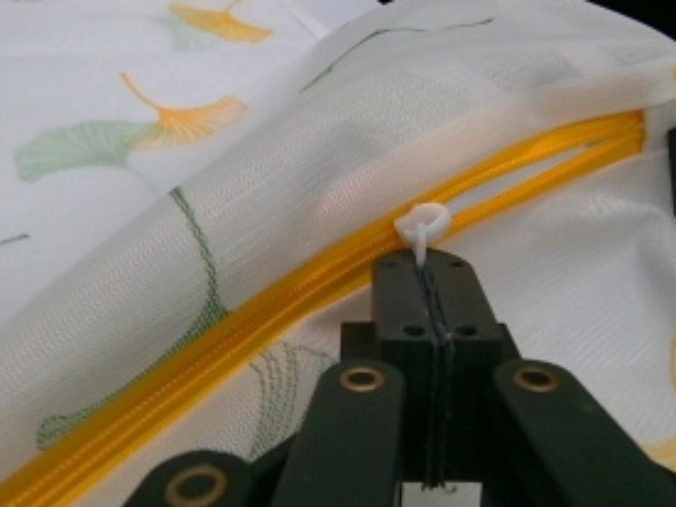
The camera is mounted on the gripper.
Prompt: How far is point [297, 15] from me, looking through this camera? No need to be exact.
Response: 32 cm

Prompt: How far is point [424, 461] from me, looking through this camera? No need to be exact.
Response: 8 cm

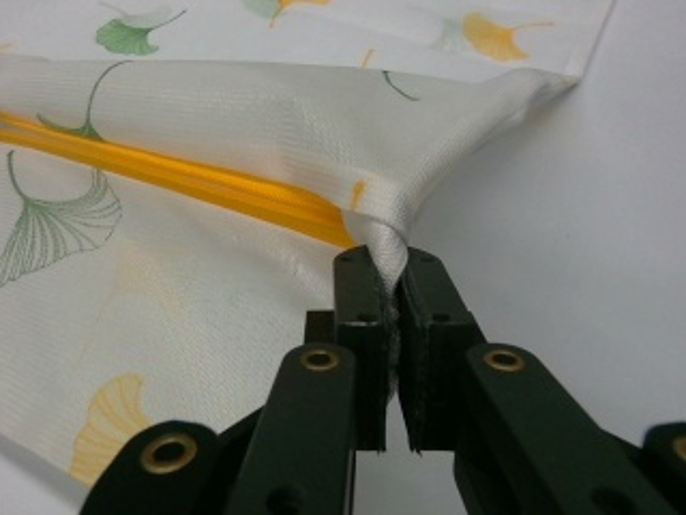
Prompt: How far is the zipper seen at [213, 181] from me, looking through this camera? No need to be exact.
Response: 18 cm

Prompt: How far is point [86, 189] from me, looking through this camera? No need to be exact.
Response: 22 cm

